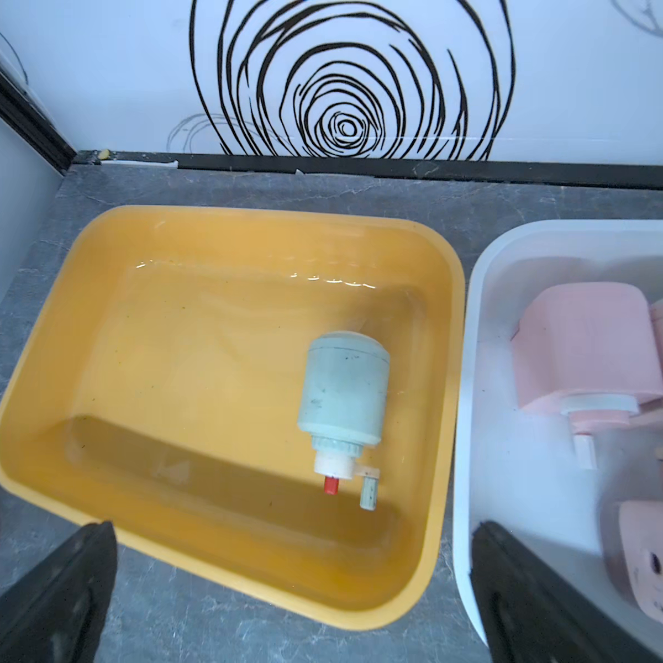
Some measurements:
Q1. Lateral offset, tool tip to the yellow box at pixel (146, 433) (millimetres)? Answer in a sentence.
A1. Seen from the wrist camera, the yellow box at pixel (146, 433) is offset from the fingertips by 138 millimetres left.

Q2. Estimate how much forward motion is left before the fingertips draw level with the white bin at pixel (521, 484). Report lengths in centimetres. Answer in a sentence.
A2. In the gripper's forward direction, the gap from the tips to the white bin at pixel (521, 484) measures 12.5 centimetres.

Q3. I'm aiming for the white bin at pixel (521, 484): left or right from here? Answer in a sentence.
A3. The lateral correction needed for the white bin at pixel (521, 484) is to the right.

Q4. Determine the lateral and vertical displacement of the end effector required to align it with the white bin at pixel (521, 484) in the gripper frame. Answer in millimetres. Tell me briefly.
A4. It's 159 millimetres right and 118 millimetres down.

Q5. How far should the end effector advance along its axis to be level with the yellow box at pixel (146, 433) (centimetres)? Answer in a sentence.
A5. Looking down the gripper's axis, the fingertips are behind the yellow box at pixel (146, 433) by 20.6 centimetres.

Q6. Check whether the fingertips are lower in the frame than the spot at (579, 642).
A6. No.

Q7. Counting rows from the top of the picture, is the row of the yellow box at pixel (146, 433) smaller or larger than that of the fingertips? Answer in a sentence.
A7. The row number is smaller for the yellow box at pixel (146, 433).

